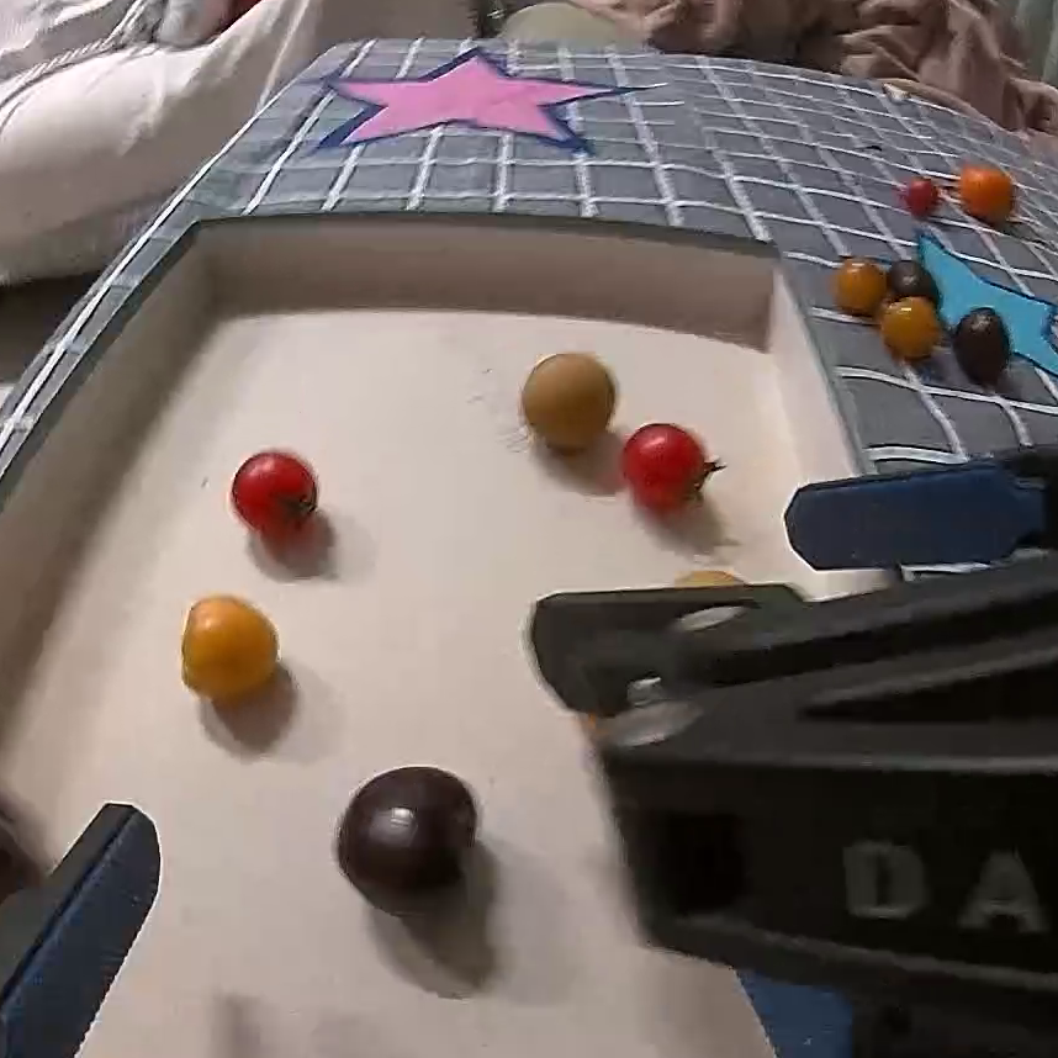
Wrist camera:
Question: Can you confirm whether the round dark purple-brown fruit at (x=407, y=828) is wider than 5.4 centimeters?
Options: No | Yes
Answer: No

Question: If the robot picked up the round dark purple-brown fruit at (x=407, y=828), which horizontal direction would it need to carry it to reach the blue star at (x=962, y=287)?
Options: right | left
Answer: right

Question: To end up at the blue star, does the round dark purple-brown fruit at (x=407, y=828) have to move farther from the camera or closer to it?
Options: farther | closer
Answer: farther

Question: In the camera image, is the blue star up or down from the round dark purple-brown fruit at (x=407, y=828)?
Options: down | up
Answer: up

